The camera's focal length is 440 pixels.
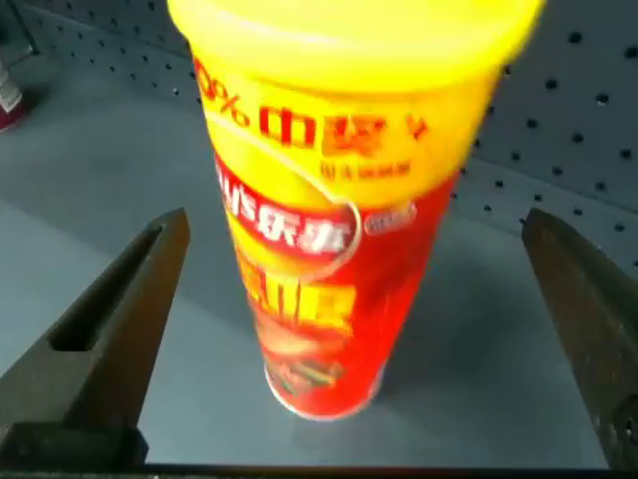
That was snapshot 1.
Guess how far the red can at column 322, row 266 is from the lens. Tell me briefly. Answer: 4.3 inches.
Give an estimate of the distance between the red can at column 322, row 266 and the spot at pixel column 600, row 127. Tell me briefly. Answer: I get 8.6 inches.
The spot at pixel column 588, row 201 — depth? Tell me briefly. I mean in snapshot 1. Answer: 10.8 inches from the camera.
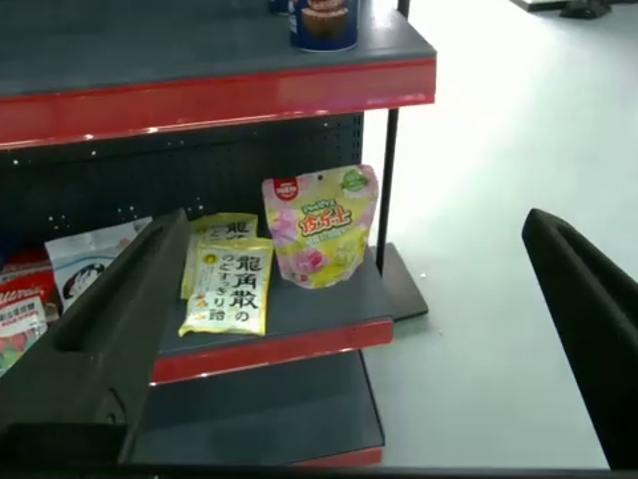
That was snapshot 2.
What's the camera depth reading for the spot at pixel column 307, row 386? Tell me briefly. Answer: Its depth is about 42.0 inches.
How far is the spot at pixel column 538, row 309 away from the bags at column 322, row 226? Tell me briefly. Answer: Roughly 41.8 inches.
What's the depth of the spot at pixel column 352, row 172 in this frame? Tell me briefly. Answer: About 25.6 inches.
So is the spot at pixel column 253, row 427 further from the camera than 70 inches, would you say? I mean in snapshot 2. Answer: Nope
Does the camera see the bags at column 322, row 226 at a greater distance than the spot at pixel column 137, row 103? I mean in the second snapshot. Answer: Yep
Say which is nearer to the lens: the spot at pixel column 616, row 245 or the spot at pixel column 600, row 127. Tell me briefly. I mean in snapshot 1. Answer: The spot at pixel column 600, row 127.
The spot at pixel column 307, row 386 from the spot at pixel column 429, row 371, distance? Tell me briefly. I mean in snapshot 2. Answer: roughly 16.0 inches
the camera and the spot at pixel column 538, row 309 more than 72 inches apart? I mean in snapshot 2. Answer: Nope
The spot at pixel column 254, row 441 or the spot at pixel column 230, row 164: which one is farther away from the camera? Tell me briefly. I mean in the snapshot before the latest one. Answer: That's the spot at pixel column 254, row 441.
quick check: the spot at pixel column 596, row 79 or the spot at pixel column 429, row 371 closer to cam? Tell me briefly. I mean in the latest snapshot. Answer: the spot at pixel column 429, row 371
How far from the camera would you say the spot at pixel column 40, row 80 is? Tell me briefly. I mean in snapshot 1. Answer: 16.1 inches from the camera.
